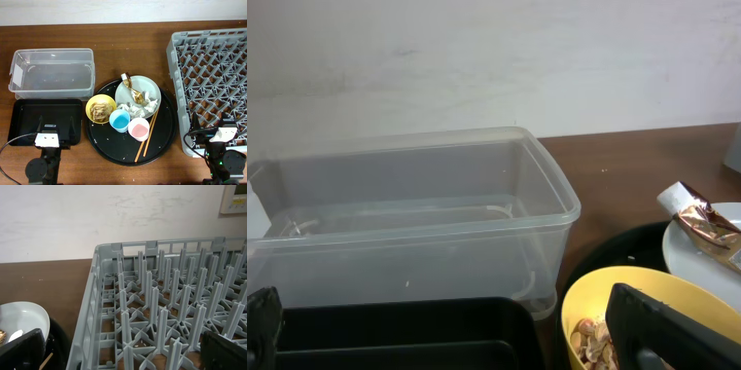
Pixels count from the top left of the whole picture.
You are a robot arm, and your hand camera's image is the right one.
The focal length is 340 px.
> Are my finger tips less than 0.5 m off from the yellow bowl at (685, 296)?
Yes
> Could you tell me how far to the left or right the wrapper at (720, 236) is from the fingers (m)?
0.239 m right, roughly.
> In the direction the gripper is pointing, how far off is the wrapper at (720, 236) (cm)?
16.9 cm.
